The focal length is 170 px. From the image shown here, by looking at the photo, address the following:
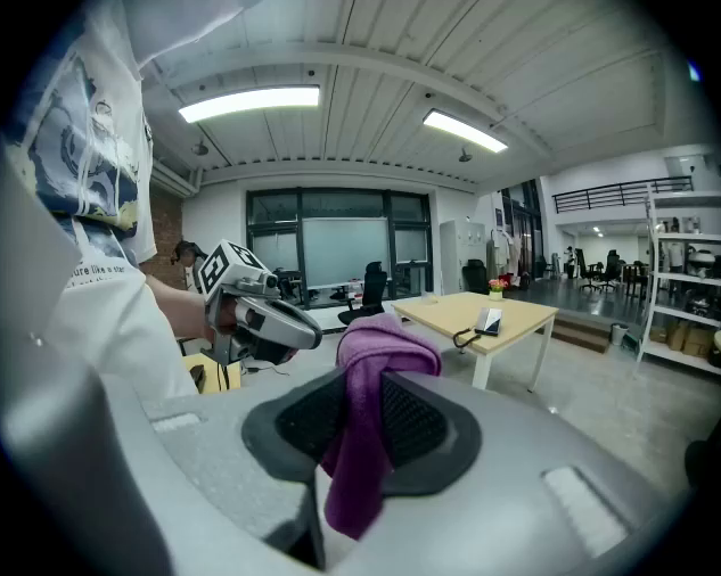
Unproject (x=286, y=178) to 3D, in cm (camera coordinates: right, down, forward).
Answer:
(-114.6, -169.1, 230.3)

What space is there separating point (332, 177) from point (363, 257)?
4.773ft

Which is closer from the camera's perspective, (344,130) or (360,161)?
(344,130)

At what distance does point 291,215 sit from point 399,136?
6.666 feet

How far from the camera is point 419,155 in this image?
7.337ft

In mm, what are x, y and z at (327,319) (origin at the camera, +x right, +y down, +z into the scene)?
(-509, 484, 2627)

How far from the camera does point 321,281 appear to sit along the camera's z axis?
2896 mm

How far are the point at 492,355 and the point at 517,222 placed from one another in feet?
18.637

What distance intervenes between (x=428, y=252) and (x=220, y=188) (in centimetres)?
386.9

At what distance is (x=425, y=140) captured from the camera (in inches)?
73.39

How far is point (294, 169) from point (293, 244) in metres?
1.179

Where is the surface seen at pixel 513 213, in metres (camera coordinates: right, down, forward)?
(4.406, -2.173, 3.794)

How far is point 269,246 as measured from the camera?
2.625 metres

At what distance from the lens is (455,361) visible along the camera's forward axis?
1.594 m

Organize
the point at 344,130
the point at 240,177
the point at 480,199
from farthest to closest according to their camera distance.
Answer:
1. the point at 480,199
2. the point at 240,177
3. the point at 344,130

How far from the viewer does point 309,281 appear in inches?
111.88

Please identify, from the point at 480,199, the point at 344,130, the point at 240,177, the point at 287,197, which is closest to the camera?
the point at 344,130

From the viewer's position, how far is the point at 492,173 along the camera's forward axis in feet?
8.128

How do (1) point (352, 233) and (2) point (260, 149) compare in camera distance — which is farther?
(1) point (352, 233)

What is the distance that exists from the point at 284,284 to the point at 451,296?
2.448 meters

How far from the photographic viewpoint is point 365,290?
2.407 m

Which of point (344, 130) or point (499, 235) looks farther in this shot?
point (499, 235)

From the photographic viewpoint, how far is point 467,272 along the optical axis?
8.773 ft
